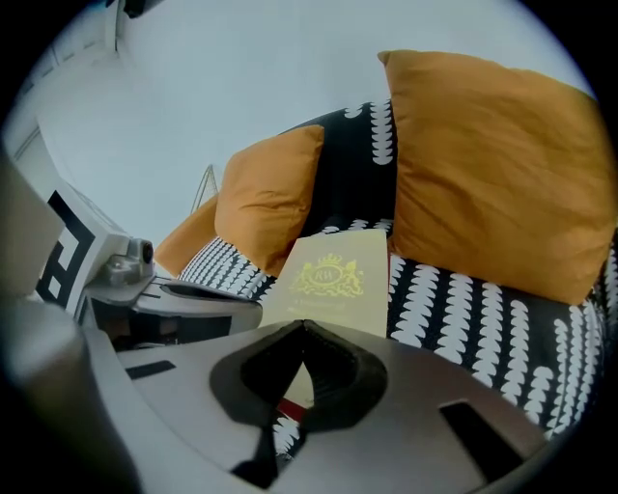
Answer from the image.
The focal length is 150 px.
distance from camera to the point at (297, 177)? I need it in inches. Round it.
12 in.
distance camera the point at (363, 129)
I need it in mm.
244 mm.
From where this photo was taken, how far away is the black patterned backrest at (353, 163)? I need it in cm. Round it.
29 cm.
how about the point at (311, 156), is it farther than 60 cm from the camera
No.
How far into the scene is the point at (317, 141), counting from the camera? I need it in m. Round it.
0.28 m.
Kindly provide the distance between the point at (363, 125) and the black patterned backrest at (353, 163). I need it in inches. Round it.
3 in.
